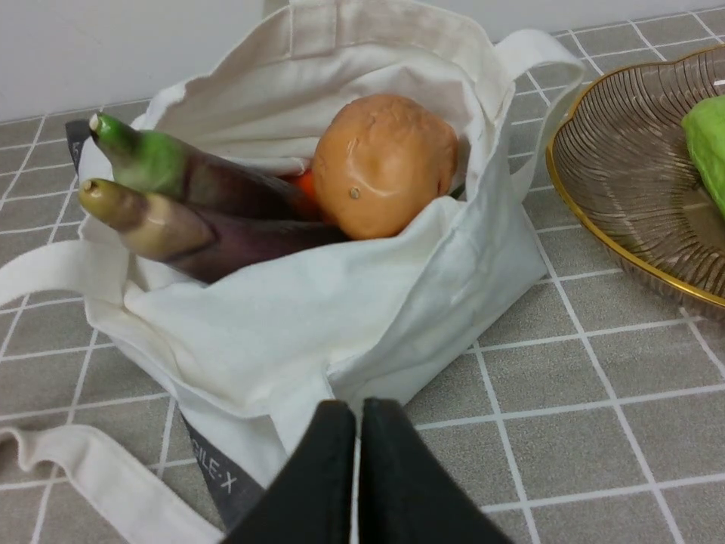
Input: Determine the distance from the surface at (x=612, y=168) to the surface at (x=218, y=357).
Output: about 238 millimeters
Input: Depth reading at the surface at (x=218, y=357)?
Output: about 245 millimeters
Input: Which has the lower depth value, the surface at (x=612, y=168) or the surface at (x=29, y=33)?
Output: the surface at (x=612, y=168)
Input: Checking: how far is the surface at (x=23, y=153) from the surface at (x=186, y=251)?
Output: about 311 millimeters
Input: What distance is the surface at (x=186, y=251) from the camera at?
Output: about 241 millimeters
